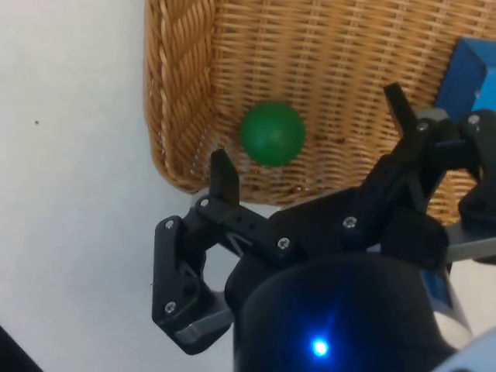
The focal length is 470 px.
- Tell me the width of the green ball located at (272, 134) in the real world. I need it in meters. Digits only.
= 0.04
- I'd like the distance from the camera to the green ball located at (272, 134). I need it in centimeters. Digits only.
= 31
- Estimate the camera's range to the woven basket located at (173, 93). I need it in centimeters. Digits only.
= 28
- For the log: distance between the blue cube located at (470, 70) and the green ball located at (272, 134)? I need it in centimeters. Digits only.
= 12
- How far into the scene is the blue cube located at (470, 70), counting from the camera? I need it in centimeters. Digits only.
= 27
